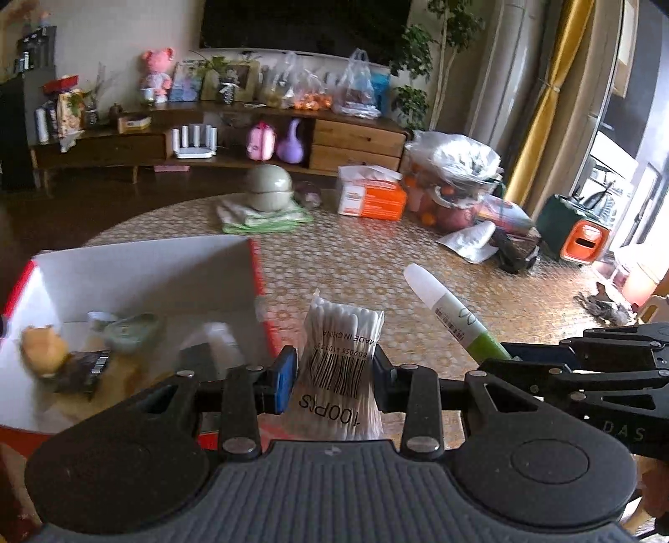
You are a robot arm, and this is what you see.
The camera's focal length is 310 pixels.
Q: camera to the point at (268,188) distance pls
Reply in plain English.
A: Depth: 52.5 centimeters.
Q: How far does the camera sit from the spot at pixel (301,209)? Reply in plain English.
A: Around 59.8 centimeters.
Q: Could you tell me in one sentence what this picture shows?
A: A black robotic gripper holds a small clear pack of cotton swabs over a table with a patterned cover, with an open box on the left and a living room with a TV and a wooden cabinet behind.
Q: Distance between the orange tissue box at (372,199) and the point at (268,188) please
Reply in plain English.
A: Best guess: 20.5 centimeters.
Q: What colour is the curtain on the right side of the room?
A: The curtain is yellow.
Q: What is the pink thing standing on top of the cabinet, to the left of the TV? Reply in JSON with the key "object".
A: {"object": "bear figurine"}
